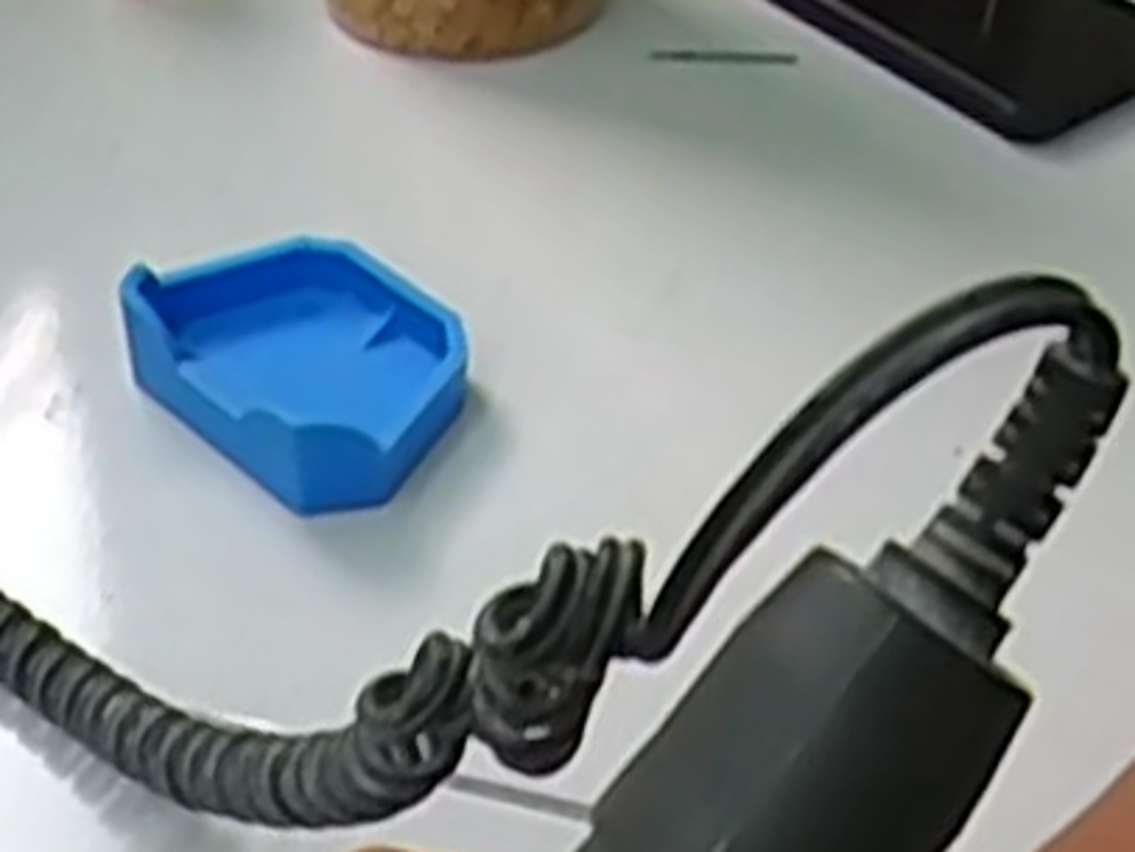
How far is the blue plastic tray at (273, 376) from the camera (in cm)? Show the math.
Edges: (131, 372), (469, 372)
Actual size ≈ 7.9 cm
Apparent size = 469 - 131 = 338 px
Focal length ≈ 1820 px
Depth = focal length · actual size / apparent size = 1820 · 7.9 / 338 = 42.5 cm
